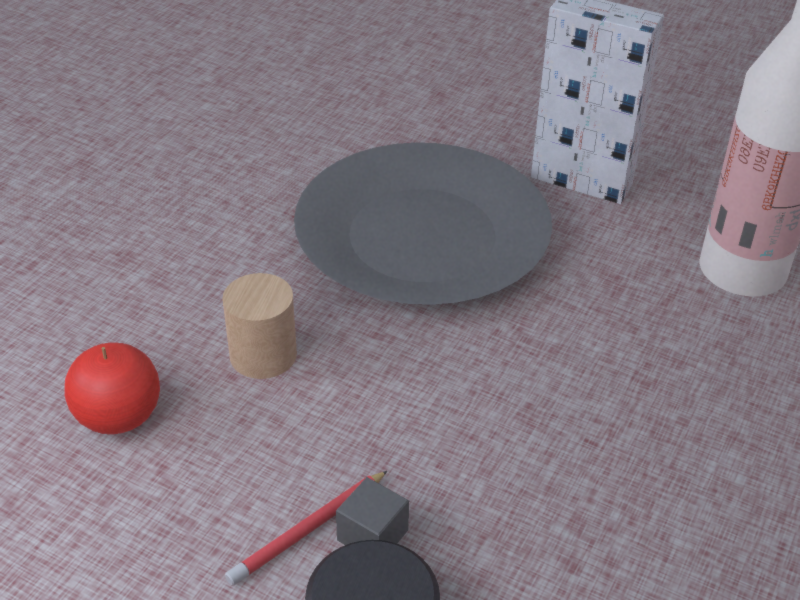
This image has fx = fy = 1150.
Q: I'm trying to figure out if the spot at pixel (416, 173) or the cylinder located at (260, 325) is closer to the camera. Which? Return JSON.
A: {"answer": "cylinder located at (260, 325)"}
Q: I'm trying to figure out if the spot at pixel (346, 492) or the plate located at (423, 223) is closer to the camera. Which? Return JSON.
A: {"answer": "spot at pixel (346, 492)"}
Q: I'm trying to figure out if the block located at (372, 514) or the box located at (594, 95) is closer to the camera. Which? Return JSON.
A: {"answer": "block"}
Q: I'm trying to figure out if the spot at pixel (312, 529) or the spot at pixel (647, 4) is closer to the camera. Which? Return JSON.
A: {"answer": "spot at pixel (312, 529)"}
Q: I'm trying to figure out if the spot at pixel (242, 288) or the spot at pixel (608, 127) is closer to the camera. Which? Return JSON.
A: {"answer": "spot at pixel (242, 288)"}
Q: At what distance from the camera does the spot at pixel (782, 229) appear (centimeters)? Return JSON.
A: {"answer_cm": 93.4}
Q: What's the spatial distance between the plate located at (423, 223) and the block located at (372, 514) (centimeters)? Return JSON.
A: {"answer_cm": 35.1}
